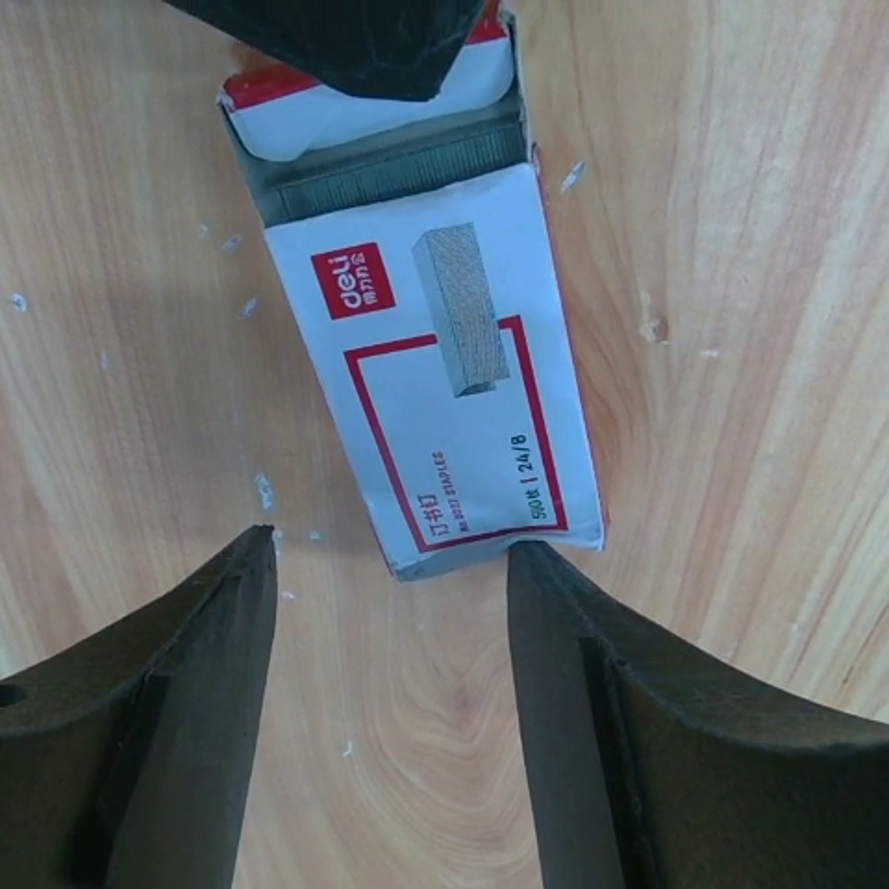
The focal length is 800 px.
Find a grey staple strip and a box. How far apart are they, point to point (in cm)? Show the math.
Grey staple strip: pixel (445, 250), depth ≈ 10.9 cm
Box: pixel (397, 186), depth ≈ 10.6 cm
Gap in the image plane ≈ 1.0 cm
Depth gap = 10.9 - 10.6 = 0.3 cm
Total distance = √(gap in the image plane² + depth gap²) = √(1.0² + 0.3²) = 1.0 cm
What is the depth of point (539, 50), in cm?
10.5
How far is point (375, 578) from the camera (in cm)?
16.2
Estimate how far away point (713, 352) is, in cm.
12.6
